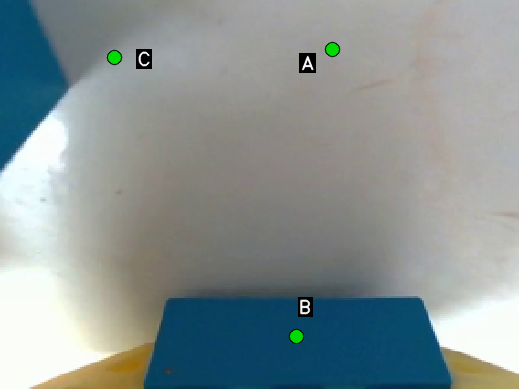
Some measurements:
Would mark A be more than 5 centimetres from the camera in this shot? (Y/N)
Y
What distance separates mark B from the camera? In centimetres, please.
7.8
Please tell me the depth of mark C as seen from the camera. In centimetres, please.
6.7
